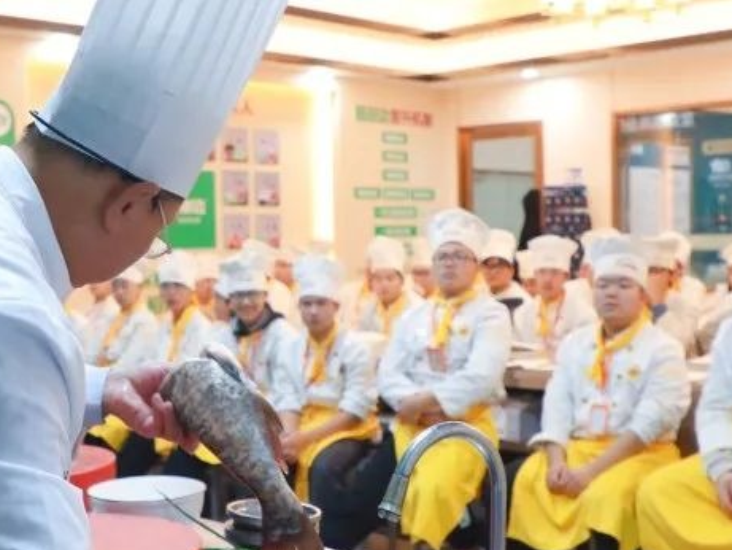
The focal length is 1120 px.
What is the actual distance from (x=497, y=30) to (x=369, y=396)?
573cm

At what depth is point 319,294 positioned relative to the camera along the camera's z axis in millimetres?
5140

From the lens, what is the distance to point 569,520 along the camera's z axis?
4012 millimetres

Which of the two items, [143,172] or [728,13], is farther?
[728,13]

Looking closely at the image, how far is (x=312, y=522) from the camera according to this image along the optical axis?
1.43m

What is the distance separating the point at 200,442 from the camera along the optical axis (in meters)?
1.49

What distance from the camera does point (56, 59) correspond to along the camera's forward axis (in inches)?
322

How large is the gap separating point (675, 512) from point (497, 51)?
22.9ft

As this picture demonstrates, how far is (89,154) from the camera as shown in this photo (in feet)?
3.76

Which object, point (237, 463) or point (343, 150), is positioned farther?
point (343, 150)

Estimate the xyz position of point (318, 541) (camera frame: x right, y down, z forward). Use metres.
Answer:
(-0.06, 0.35, 1.49)

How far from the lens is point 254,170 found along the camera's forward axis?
9.61m

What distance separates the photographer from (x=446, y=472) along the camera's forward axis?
4.25 m

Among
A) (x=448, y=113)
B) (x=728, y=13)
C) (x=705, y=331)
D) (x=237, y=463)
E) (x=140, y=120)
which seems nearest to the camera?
(x=140, y=120)

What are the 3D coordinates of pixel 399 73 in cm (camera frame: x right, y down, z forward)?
(29, -181, 1023)

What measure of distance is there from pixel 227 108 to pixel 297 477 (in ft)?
12.4

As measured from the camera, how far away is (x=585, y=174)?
34.1 ft

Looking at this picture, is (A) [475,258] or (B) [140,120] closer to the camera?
(B) [140,120]

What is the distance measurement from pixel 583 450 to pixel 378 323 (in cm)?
374

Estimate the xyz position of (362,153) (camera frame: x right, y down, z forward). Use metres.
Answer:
(-0.04, -1.11, 10.35)

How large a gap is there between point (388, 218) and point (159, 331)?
14.2 feet

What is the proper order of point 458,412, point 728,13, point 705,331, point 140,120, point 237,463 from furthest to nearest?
point 728,13, point 705,331, point 458,412, point 237,463, point 140,120

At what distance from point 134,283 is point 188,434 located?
568 centimetres
